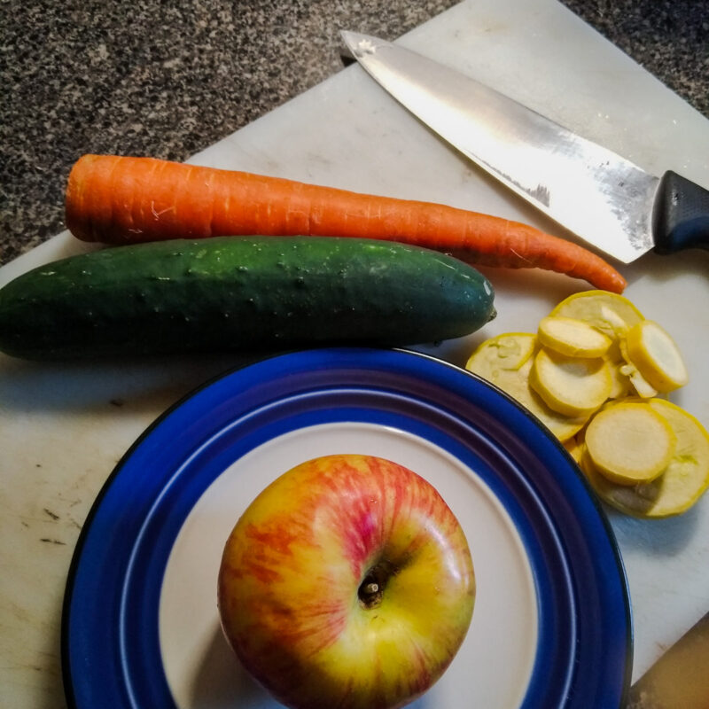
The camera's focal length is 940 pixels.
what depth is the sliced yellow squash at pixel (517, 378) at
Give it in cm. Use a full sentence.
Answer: From the lens, the sliced yellow squash at pixel (517, 378) is about 35.0 cm away.
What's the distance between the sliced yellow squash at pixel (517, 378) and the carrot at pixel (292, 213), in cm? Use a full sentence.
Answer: As the crow flies, the sliced yellow squash at pixel (517, 378) to the carrot at pixel (292, 213) is 10.7 cm.
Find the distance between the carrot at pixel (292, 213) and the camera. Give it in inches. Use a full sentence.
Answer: Relative to the camera, the carrot at pixel (292, 213) sits at a depth of 14.3 in.
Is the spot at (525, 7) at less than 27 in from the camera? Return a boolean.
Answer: True
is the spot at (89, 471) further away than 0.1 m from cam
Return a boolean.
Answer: True
